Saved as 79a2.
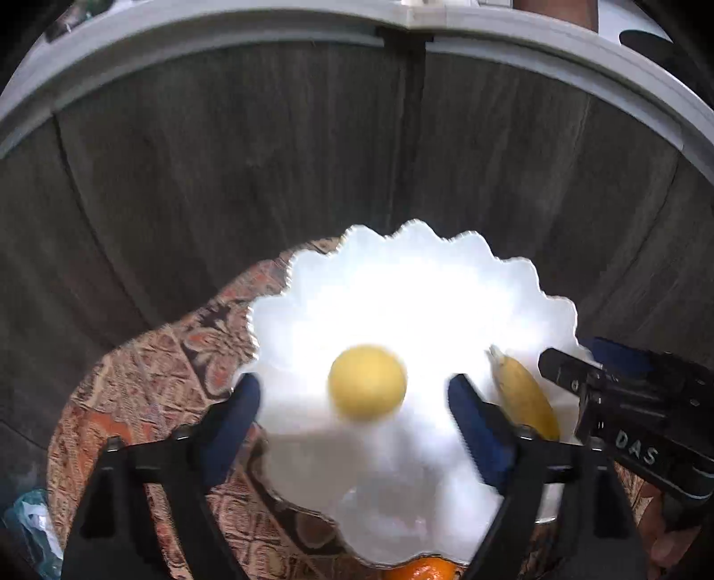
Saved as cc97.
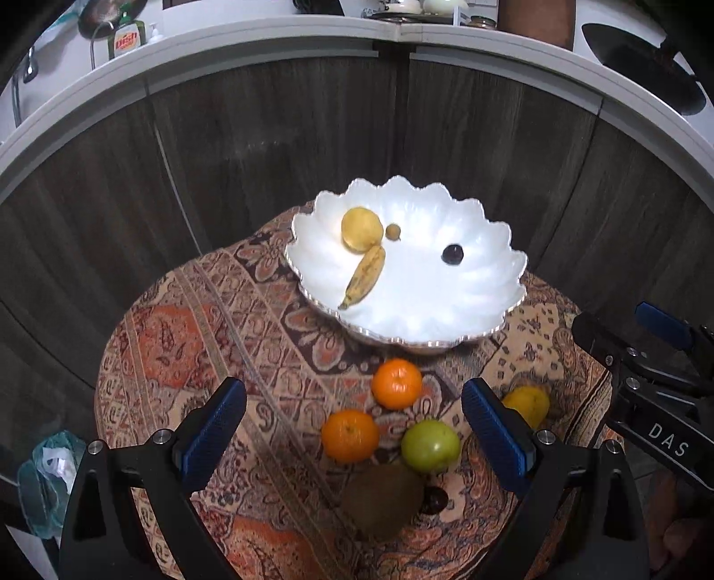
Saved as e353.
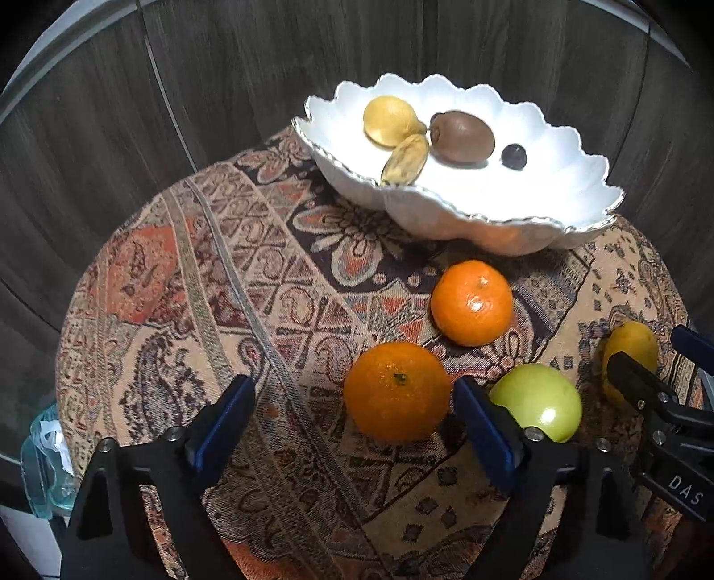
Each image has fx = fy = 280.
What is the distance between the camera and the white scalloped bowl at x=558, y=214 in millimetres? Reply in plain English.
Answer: Its depth is about 179 millimetres.
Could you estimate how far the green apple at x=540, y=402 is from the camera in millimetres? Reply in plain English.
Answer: I'd estimate 86 millimetres.
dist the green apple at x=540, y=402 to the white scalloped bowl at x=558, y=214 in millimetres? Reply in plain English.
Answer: It's about 179 millimetres.
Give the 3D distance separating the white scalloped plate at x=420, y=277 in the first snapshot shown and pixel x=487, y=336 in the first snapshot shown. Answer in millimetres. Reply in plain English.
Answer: I get 92 millimetres.
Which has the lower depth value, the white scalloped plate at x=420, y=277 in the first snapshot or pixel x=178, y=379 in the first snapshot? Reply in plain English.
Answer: Closer: pixel x=178, y=379 in the first snapshot
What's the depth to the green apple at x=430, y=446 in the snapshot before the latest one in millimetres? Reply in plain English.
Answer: Its depth is about 183 millimetres.
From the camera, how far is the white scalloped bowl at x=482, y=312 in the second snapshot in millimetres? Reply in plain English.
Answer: The depth is 288 millimetres.
